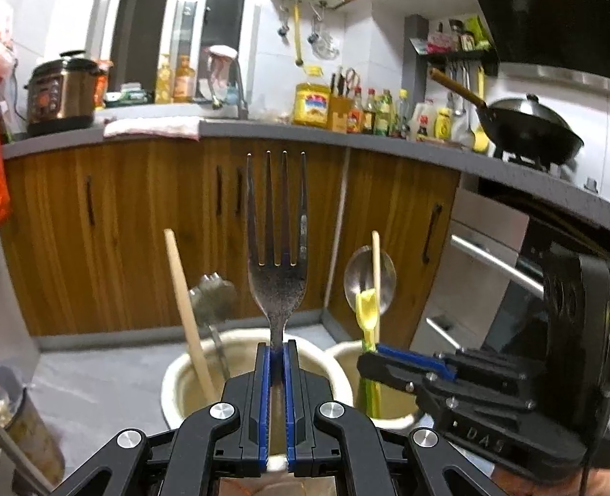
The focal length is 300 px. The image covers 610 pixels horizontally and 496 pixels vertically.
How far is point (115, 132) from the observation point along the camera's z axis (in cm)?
65.5

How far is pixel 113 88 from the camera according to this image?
3.584ft

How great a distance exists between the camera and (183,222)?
869 millimetres

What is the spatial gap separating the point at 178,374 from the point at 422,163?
74.0 centimetres

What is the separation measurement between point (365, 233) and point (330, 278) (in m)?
0.291

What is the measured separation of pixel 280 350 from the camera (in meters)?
0.114

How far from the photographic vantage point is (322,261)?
113.5 cm

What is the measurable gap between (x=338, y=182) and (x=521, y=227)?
0.666m

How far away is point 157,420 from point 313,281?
2.454ft

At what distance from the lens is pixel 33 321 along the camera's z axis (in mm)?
726

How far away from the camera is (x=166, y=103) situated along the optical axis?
46.25 inches

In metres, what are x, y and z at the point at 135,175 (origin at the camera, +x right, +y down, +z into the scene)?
(-0.480, -0.220, 0.755)

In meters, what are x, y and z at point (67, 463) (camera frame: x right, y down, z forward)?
(-0.635, 0.569, 0.462)

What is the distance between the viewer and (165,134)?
2.377 feet

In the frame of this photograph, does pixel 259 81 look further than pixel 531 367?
Yes

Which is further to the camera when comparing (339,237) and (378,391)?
(339,237)

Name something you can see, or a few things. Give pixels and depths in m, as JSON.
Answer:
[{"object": "wooden chopstick", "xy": [187, 307], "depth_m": 0.126}, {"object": "cream ceramic jar", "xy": [175, 385], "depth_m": 0.113}, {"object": "steel fork", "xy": [278, 287], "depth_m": 0.130}]

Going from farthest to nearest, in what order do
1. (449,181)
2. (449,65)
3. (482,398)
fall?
(449,65) > (449,181) > (482,398)
